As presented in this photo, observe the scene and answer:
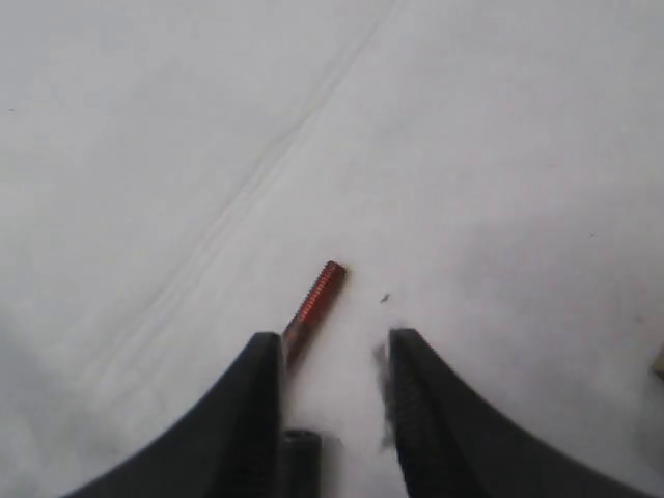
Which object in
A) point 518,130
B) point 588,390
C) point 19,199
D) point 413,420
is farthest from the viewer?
point 19,199

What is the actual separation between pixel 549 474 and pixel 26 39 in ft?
1.109

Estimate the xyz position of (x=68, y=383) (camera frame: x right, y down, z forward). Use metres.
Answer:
(-0.119, 0.071, 0.231)

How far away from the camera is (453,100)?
0.727ft

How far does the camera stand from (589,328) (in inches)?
7.30

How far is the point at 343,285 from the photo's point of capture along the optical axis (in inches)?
8.34

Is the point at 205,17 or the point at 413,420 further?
the point at 205,17

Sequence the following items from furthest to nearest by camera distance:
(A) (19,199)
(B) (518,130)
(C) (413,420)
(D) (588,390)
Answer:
(A) (19,199)
(B) (518,130)
(D) (588,390)
(C) (413,420)

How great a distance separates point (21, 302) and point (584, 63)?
27.8cm

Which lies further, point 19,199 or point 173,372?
point 19,199

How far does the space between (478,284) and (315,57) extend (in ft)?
0.429

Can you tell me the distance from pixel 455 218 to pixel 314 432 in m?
0.101

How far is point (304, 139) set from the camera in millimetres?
235

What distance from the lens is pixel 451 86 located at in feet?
0.733

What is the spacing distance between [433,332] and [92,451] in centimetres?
15.4

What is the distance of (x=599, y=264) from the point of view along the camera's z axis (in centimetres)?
19.0

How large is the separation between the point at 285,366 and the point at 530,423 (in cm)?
9.4

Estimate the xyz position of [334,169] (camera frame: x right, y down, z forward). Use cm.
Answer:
(0.1, -2.5, 22.7)

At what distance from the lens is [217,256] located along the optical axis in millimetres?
230

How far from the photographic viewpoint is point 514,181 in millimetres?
206

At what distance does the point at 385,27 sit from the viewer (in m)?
0.240

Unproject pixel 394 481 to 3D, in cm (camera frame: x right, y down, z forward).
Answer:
(2.3, 9.4, 18.8)

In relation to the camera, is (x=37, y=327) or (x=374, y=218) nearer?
(x=374, y=218)
